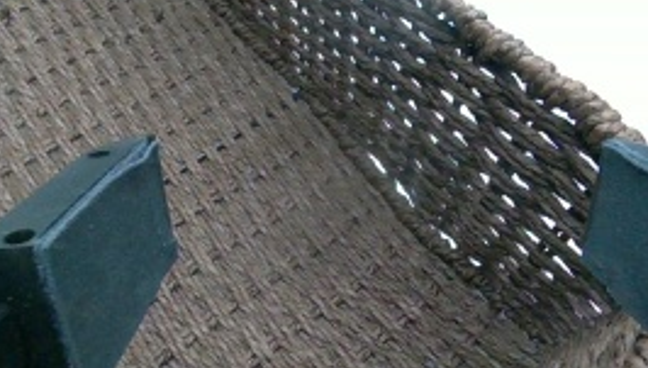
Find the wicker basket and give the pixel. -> [320, 327]
